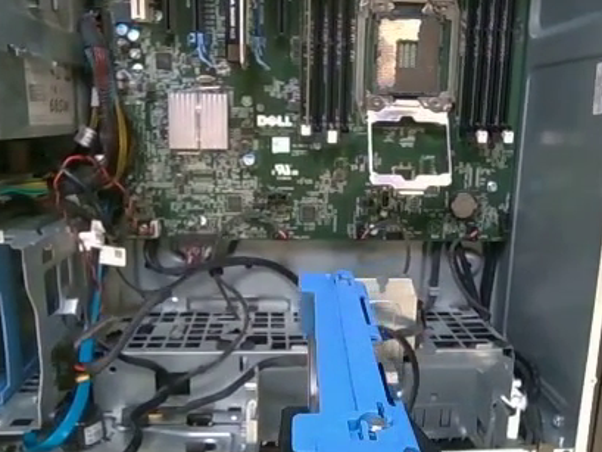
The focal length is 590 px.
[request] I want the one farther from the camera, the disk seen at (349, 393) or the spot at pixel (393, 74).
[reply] the spot at pixel (393, 74)
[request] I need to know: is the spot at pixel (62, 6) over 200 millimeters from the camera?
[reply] yes
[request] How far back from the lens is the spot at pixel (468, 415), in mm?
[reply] 418 millimeters
